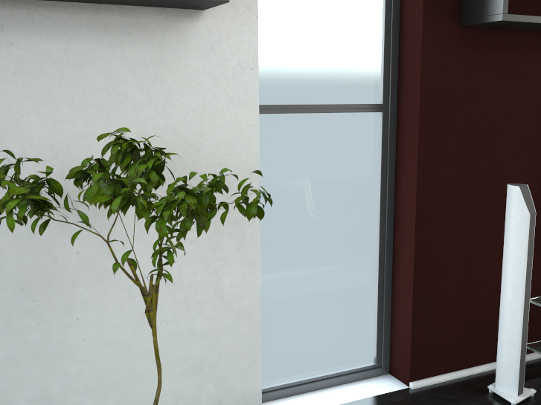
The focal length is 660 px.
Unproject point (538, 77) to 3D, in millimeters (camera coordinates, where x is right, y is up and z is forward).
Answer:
(1527, 714, 3692)

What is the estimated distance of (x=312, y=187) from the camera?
11.3ft

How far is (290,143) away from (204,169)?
579 mm

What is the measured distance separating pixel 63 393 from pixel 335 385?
4.97 feet

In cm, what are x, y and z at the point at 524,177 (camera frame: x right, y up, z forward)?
(148, 14, 377)

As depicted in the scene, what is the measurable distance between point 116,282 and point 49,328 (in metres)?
0.32

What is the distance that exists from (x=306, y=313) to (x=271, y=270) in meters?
0.34

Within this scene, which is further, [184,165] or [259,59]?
[259,59]

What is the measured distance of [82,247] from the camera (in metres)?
2.81

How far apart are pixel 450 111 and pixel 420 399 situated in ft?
5.13

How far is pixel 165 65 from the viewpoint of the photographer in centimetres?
283

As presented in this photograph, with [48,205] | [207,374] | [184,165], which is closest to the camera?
[48,205]

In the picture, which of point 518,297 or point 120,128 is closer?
point 120,128

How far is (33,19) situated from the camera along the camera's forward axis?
102 inches

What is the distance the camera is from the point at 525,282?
3346 millimetres

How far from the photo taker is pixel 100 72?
2.73m

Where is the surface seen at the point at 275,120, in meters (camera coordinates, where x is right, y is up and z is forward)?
(0.03, 0.41, 3.31)

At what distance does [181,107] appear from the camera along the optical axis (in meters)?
2.88

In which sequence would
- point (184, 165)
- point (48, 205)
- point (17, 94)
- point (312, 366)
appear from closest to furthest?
point (48, 205)
point (17, 94)
point (184, 165)
point (312, 366)

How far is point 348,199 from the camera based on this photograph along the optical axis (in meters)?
3.55

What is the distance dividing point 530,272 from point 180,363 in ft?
6.04

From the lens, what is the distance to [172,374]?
3.06 metres

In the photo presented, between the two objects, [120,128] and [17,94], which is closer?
[120,128]
